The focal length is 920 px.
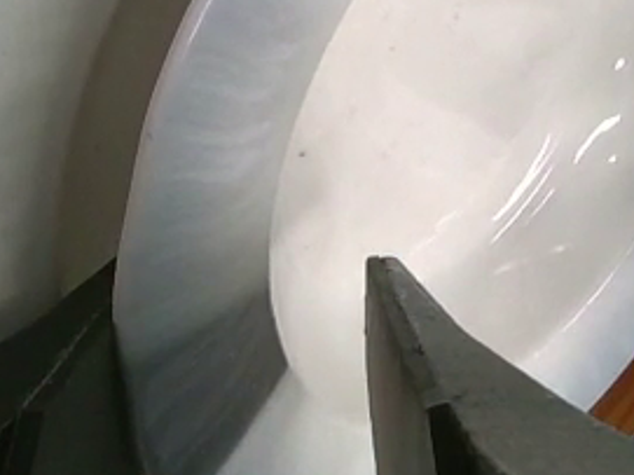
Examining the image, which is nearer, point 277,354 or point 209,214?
point 209,214

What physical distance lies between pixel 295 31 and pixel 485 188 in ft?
0.336

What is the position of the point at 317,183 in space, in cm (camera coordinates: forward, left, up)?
(17.0, 0.0, 1.0)

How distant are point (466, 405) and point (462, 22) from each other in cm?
10.9

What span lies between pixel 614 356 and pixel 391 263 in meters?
0.114

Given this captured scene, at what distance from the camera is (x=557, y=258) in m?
0.219

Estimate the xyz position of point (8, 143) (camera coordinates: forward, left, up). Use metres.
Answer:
(0.121, 0.041, 0.013)

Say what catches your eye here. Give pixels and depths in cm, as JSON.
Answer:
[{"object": "top plate", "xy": [529, 24], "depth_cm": 18.9}]

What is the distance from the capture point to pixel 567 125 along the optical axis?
8.26 inches

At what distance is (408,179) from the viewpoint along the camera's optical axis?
0.622 ft

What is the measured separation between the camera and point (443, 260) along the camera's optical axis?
20.5 centimetres

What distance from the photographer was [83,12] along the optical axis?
122mm

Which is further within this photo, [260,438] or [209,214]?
[260,438]

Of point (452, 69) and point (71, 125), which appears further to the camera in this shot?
point (452, 69)

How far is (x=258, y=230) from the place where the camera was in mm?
126

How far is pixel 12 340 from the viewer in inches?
4.13

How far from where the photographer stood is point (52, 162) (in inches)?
5.05

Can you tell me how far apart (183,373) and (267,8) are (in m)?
0.052
